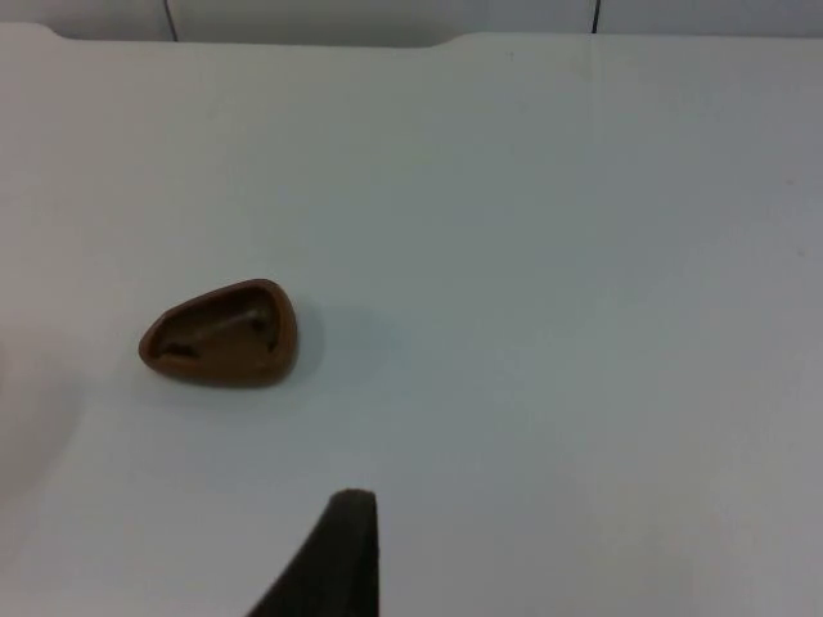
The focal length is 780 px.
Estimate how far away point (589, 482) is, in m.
0.43
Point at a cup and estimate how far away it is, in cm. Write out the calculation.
Pixel: (223, 334)
Edge pixels: (145, 333), (297, 333)
Apparent size = 297 − 145 = 152 px
Physical size ≈ 9.4 cm
Distance from the camera = focal length × physical size / apparent size = 780 × 9.4 / 152 = 48.2 cm
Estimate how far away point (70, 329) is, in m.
0.52
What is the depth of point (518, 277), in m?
0.53
